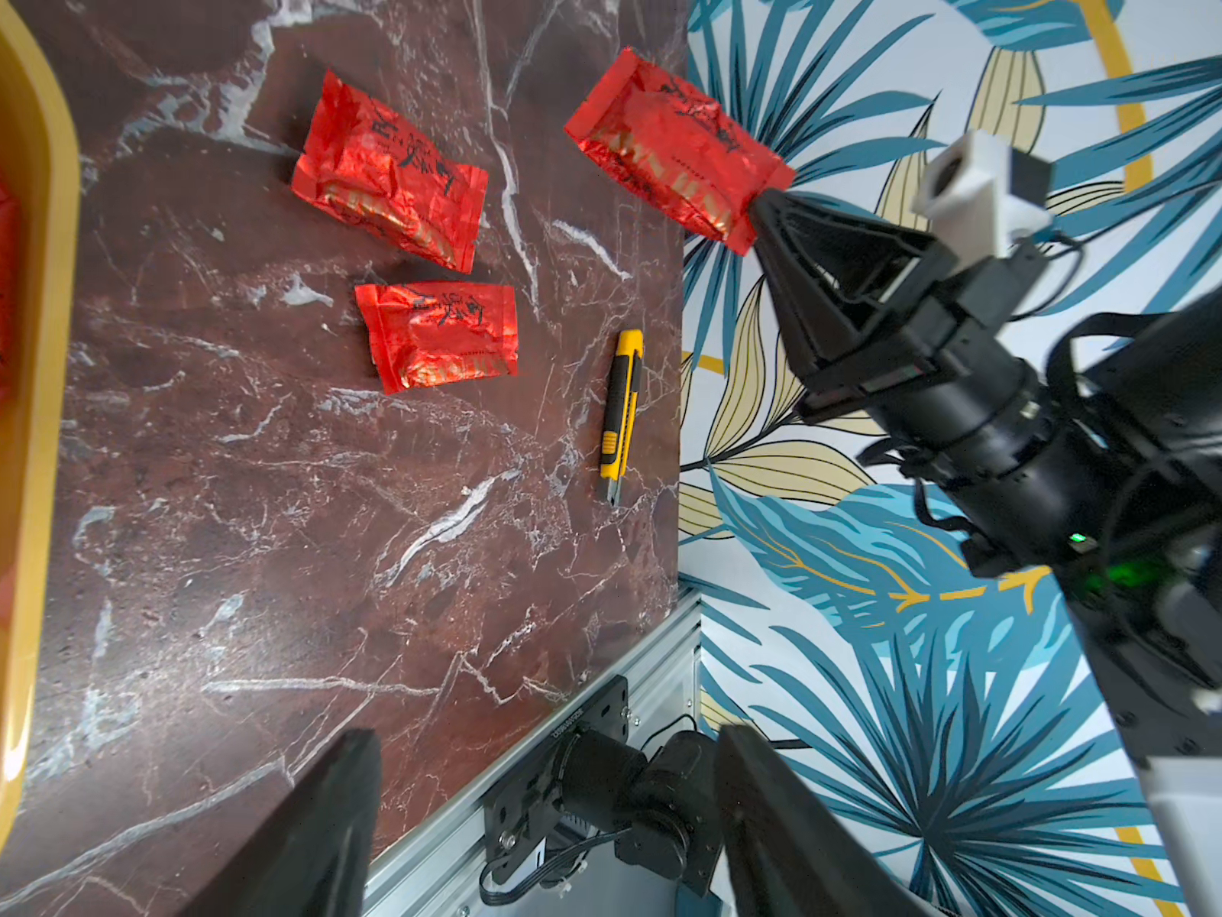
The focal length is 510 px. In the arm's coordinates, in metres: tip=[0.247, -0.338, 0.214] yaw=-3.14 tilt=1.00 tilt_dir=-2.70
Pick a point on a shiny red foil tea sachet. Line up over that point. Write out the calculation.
Shiny red foil tea sachet: at (372, 173)
Going straight down, the gripper lands at: (151, 560)
Gap right in the image: about 0.089 m
Gap up in the image: about 0.162 m
Image right, in the arm's axes = (cos(yaw), sin(yaw)) = (cos(-3.14), sin(-3.14)) = (-1.000, -0.002)
Image up, in the arm's axes = (-sin(yaw), cos(yaw)) = (0.002, -1.000)
Move = gap right * image right + gap up * image up = 0.089 * (-1.000, -0.002) + 0.162 * (0.002, -1.000) = (-0.089, -0.162) m
Goal = tip + move = (0.247, -0.338) + (-0.089, -0.162) = (0.158, -0.500) m
Distance to move = sqrt((-0.089)^2 + (-0.162)^2) = 0.185 m
Lined up before the move (within 0.02 m)? 0.185 >= 0.02, so no
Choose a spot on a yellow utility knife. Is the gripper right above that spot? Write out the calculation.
Yellow utility knife: at (626, 374)
Going straight down, the gripper lands at: (151, 560)
Gap right in the image: about 0.362 m
Gap up in the image: about 0.082 m
Image right, in the arm's axes = (cos(yaw), sin(yaw)) = (cos(-3.14), sin(-3.14)) = (-1.000, -0.002)
Image up, in the arm's axes = (-sin(yaw), cos(yaw)) = (0.002, -1.000)
Move = gap right * image right + gap up * image up = 0.362 * (-1.000, -0.002) + 0.082 * (0.002, -1.000) = (-0.362, -0.083) m
Goal = tip + move = (0.247, -0.338) + (-0.362, -0.083) = (-0.115, -0.421) m
Distance to move = sqrt((-0.362)^2 + (-0.083)^2) = 0.371 m
Lined up (within 0.02 m)? 0.371 >= 0.02, so no
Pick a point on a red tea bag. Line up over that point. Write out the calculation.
Red tea bag: at (647, 125)
Going straight down, the gripper lands at: (151, 560)
Gap right in the image: about 0.164 m
Gap up in the image: about 0.181 m
Image right, in the arm's axes = (cos(yaw), sin(yaw)) = (cos(-3.14), sin(-3.14)) = (-1.000, -0.002)
Image up, in the arm's axes = (-sin(yaw), cos(yaw)) = (0.002, -1.000)
Move = gap right * image right + gap up * image up = 0.164 * (-1.000, -0.002) + 0.181 * (0.002, -1.000) = (-0.164, -0.181) m
Goal = tip + move = (0.247, -0.338) + (-0.164, -0.181) = (0.083, -0.519) m
Distance to move = sqrt((-0.164)^2 + (-0.181)^2) = 0.244 m
Lined up before the move (within 0.02 m)? 0.244 >= 0.02, so no
